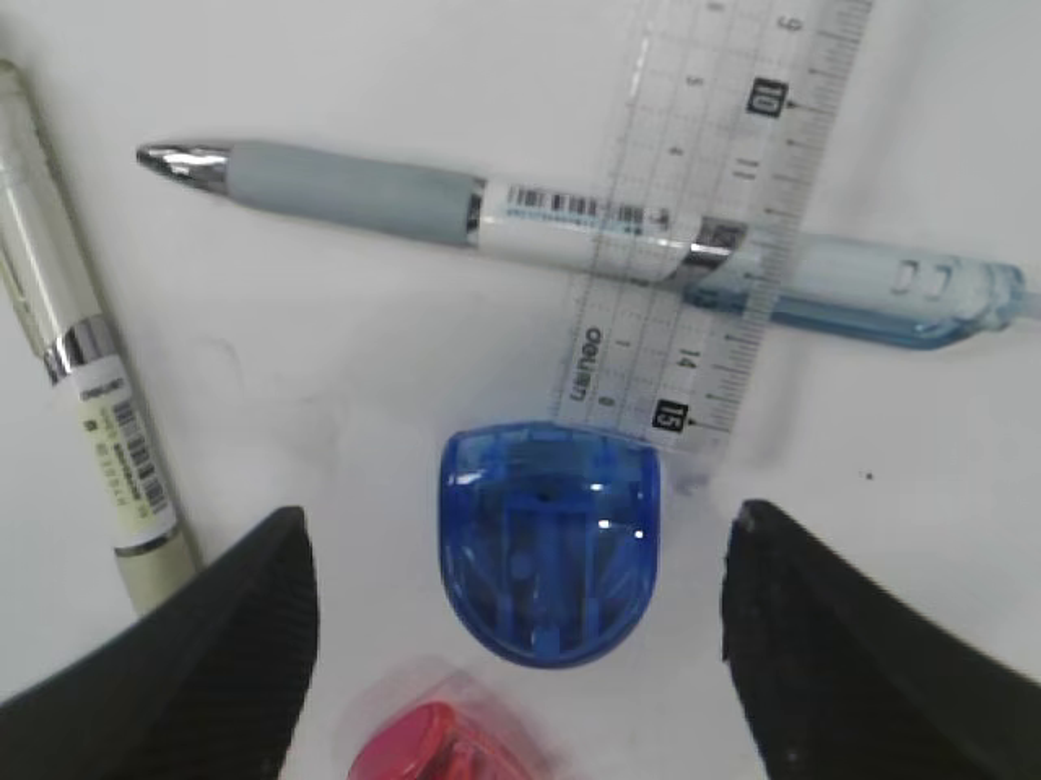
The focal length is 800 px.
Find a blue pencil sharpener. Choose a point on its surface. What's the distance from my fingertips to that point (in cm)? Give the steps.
Where the fingertips would meet: pixel (515, 526), depth: about 12.1 cm
Blue pencil sharpener: pixel (552, 541), depth: about 13.2 cm
Forward = object depth - fingertip depth = 13.2 - 12.1 = 1.1 cm
Right of the fingertips: about 0.6 cm
Down from the fingertips: about 0.5 cm
Straight-line distance = sqrt(forward^2 + right^2 + down^2) = sqrt(1.1^2 + 0.6^2 + 0.5^2) = 1.3 cm
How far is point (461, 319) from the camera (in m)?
0.139
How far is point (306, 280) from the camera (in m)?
0.139
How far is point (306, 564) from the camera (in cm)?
11.1
